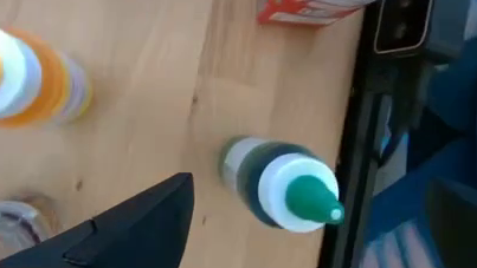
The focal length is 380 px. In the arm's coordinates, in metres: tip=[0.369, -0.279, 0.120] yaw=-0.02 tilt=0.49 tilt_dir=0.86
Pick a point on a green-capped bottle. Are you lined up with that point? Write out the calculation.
Green-capped bottle: pixel (281, 185)
Where the gripper would land: (274, 179)
Offset right in the image ≈ 0.002 m
Offset up in the image ≈ -0.002 m
Image right, in the arm's axes = (cos(yaw), sin(yaw)) = (cos(-0.02), sin(-0.02)) = (1.000, -0.020)
Image up, in the arm's axes = (-sin(yaw), cos(yaw)) = (0.020, 1.000)
Move = offset right × image right + offset up × image up = 0.002 × (1.000, -0.020) + (-0.002) × (0.020, 1.000) = (0.002, -0.002) m
Target = tip + move = (0.369, -0.279) + (0.002, -0.002) = (0.371, -0.281) m
Distance to move = √(0.002² + (-0.002)²) = 0.003 m
Lined up (within 0.02 m)? 0.003 < 0.02, so yes
